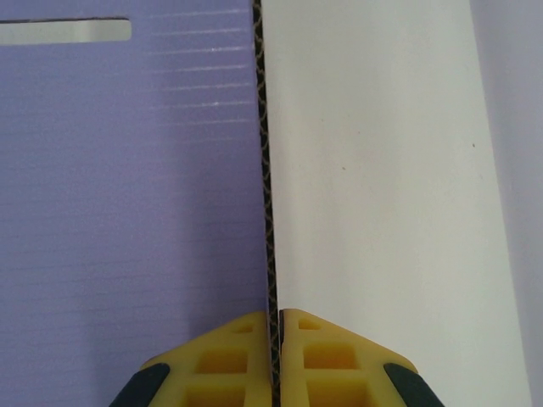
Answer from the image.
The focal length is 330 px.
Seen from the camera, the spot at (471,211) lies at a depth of 0.407 m.
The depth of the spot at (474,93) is 0.452 m.
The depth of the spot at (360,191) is 0.307 m.
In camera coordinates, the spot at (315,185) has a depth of 0.280 m.
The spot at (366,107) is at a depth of 0.328 m.
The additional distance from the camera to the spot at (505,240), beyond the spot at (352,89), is 0.122 m.
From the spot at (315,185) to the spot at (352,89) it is 0.112 m.
